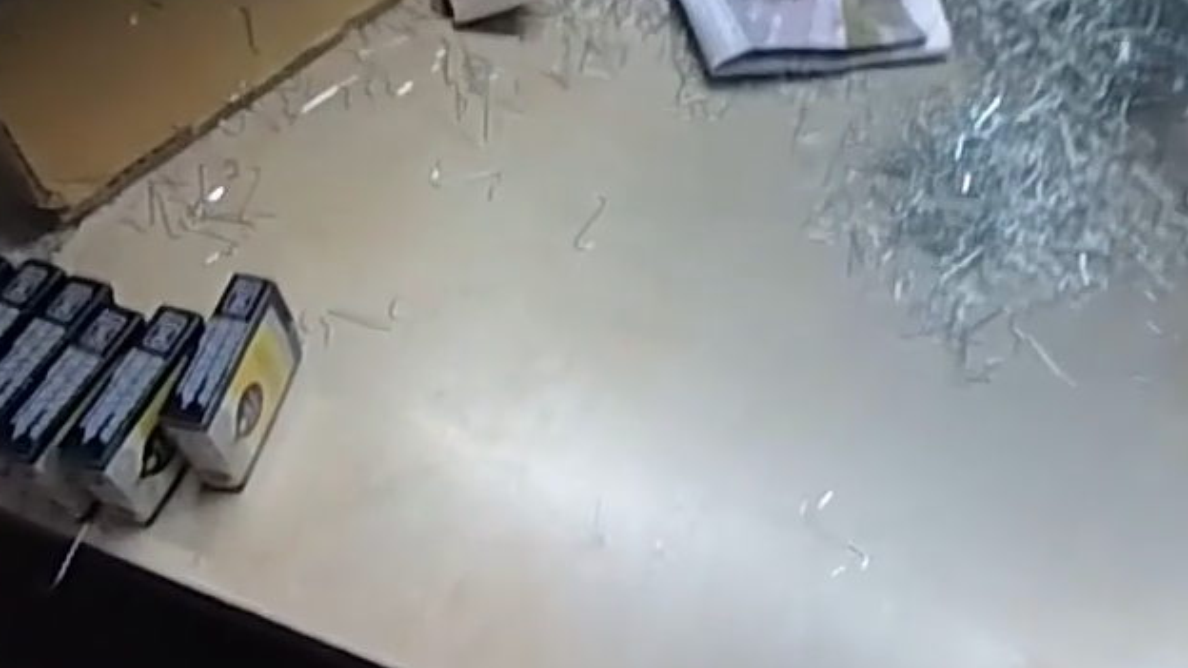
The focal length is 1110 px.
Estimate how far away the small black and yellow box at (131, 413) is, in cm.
44.4
